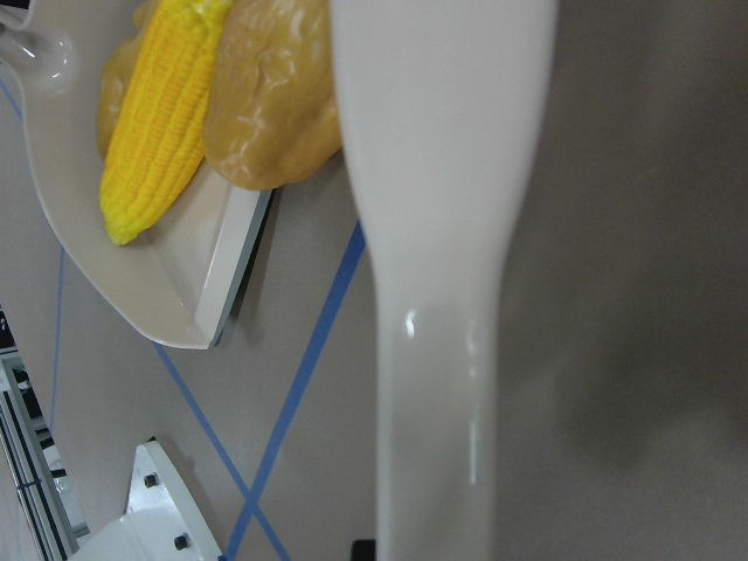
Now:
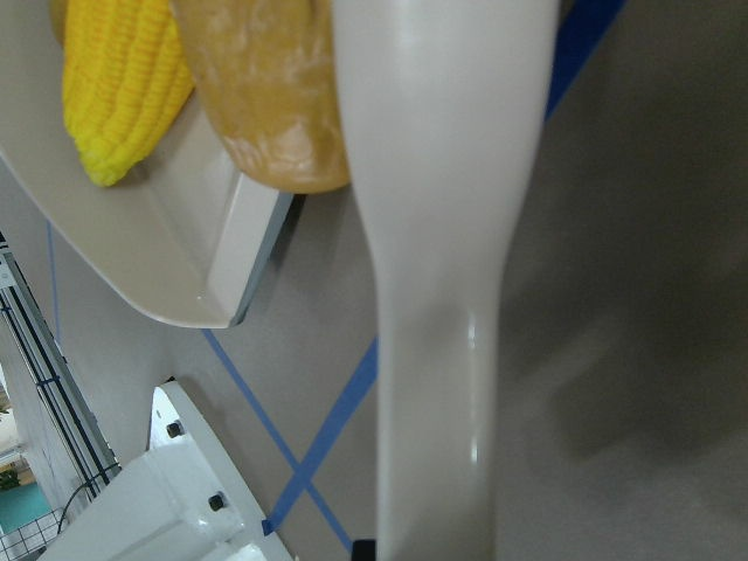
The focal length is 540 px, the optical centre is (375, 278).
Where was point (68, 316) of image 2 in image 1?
[64, 400]
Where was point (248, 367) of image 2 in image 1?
[213, 411]
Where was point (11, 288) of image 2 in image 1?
[5, 392]
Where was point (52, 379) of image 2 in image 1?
[33, 482]
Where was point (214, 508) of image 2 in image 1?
[178, 548]
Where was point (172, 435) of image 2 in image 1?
[148, 485]
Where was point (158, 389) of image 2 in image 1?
[140, 447]
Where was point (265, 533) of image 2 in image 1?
out of view
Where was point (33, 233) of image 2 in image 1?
[42, 326]
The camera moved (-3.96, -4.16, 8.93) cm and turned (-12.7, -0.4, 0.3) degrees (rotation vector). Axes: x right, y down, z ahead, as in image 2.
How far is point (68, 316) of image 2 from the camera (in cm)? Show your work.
In image 1: (64, 400)
Lens distortion: small
Corrected for the turn = (64, 400) rotated by (12.7, 0.4, -0.3) degrees = (77, 280)
Parallax in y = 280 − 316 = -36 px
Pixels from centre = 280 − 278 = 2 px
Depth = (focal length × move down − pixels from centre × move ahead) ÷ parallax = (540 × (-4.16) − 2 × 8.93) ÷ (-36) = (-2246.4 − 17.86) ÷ (-36) = -2264.26 ÷ (-36) = 62.9 cm
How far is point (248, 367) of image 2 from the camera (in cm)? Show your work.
In image 1: (213, 411)
Lens distortion: small
Corrected for the turn = (213, 411) rotated by (12.7, 0.4, -0.3) degrees = (222, 289)
Parallax in y = 289 − 367 = -78 px
Pixels from centre = 289 − 278 = 11 px
Depth = (focal length × move down − pixels from centre × move ahead) ÷ parallax = (540 × (-4.16) − 11 × 8.93) ÷ (-78) = (-2246.4 − 98.23) ÷ (-78) = -2344.63 ÷ (-78) = 30.1 cm
